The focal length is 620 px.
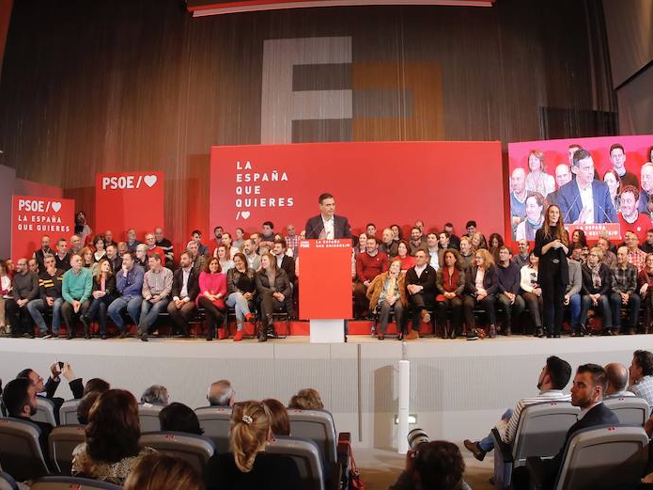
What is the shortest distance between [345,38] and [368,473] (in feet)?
25.1

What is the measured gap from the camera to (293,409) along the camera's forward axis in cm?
312

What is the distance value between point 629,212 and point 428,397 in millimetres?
4862

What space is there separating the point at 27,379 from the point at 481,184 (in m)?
6.74

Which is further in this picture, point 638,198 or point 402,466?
point 638,198

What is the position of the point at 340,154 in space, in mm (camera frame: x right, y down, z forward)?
(203, -1282, 8811)

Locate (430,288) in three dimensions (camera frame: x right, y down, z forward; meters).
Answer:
(1.05, 0.43, 6.18)

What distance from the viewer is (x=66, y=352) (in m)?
5.79

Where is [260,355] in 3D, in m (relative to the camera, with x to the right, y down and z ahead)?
(-0.54, 0.91, 5.12)

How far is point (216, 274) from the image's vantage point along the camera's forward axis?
6591 mm

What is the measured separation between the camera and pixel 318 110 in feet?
32.5

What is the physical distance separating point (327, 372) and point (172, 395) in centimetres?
136

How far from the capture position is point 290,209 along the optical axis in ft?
29.1

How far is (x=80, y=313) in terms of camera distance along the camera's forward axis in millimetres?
6772

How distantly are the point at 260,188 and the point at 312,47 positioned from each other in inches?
109

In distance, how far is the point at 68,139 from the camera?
35.5 feet

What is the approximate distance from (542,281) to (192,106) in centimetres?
683

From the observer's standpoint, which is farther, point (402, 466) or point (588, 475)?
point (402, 466)

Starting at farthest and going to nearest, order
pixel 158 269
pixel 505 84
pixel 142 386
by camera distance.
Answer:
pixel 505 84, pixel 158 269, pixel 142 386

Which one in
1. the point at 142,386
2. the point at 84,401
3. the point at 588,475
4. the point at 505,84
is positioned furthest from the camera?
the point at 505,84

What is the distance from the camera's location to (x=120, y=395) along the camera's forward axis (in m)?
2.11

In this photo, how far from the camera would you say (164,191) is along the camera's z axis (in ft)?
33.8

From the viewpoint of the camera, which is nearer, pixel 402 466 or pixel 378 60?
pixel 402 466
